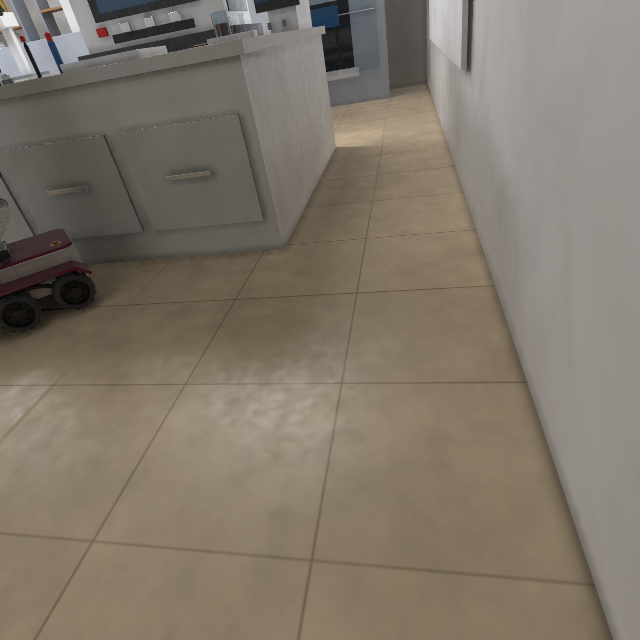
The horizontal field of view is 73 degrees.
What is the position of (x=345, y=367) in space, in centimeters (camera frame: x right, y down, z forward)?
(7.7, 14.4, 130.0)

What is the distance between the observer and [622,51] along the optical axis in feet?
1.858

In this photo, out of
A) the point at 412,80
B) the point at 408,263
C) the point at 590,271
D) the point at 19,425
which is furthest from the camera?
the point at 412,80

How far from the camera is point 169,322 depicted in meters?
1.688

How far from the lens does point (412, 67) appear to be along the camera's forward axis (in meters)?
5.869

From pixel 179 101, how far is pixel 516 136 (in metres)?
1.341

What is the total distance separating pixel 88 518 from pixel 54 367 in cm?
75.3

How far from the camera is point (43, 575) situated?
2.968 ft

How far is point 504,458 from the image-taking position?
95.9 centimetres

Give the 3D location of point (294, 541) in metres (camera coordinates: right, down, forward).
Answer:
(-0.052, 0.455, 0.879)

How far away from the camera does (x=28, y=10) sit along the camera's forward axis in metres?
6.212

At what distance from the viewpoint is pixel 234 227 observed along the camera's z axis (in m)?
2.069

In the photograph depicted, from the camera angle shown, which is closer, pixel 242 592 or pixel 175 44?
pixel 242 592

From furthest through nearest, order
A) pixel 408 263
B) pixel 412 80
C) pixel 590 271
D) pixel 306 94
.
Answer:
1. pixel 412 80
2. pixel 306 94
3. pixel 408 263
4. pixel 590 271

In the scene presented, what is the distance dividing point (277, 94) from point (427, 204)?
93.9 centimetres

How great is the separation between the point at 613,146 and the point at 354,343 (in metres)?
0.902

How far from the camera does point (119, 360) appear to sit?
1525 mm

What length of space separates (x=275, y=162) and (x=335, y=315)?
912 millimetres

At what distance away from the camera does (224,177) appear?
1917 mm

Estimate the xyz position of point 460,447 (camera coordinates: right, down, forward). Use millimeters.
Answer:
(329, 298, 1001)

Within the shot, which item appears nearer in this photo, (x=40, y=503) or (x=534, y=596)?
(x=534, y=596)

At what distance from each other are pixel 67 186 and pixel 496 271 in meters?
1.982
